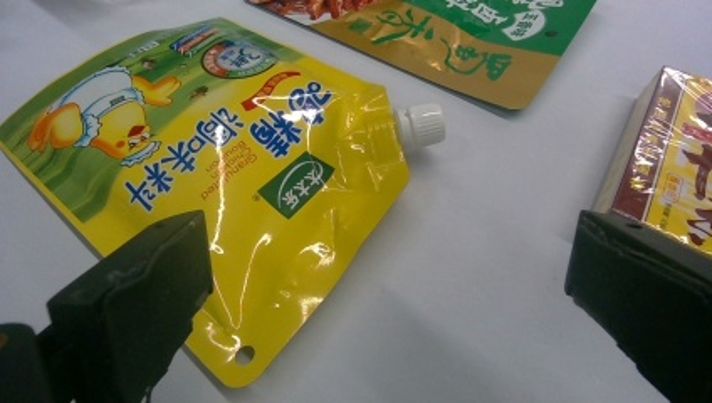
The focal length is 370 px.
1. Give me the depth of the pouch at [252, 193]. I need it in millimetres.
156 millimetres
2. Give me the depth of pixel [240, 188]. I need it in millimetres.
156 millimetres
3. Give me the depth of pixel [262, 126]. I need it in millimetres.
173 millimetres
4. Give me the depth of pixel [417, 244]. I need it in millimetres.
166 millimetres
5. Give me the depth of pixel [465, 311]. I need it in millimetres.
149 millimetres
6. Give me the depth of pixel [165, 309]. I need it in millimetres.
69 millimetres
